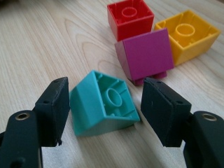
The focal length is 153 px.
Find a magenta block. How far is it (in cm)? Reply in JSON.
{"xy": [146, 53], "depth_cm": 10.3}
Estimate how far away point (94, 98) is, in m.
0.085
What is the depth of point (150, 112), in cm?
8.4
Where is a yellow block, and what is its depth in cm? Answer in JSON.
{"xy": [186, 36], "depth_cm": 10.8}
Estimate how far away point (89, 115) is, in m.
0.086
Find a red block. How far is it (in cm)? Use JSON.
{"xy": [129, 18], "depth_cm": 12.9}
